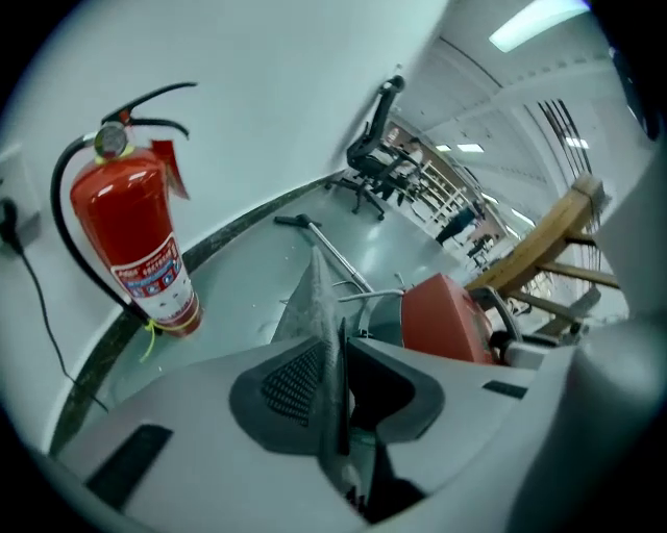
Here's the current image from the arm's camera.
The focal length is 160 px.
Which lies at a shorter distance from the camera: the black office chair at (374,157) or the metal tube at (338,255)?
metal tube
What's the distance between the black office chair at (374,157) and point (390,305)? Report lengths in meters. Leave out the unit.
1.258
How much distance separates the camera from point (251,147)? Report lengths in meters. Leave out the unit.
0.355
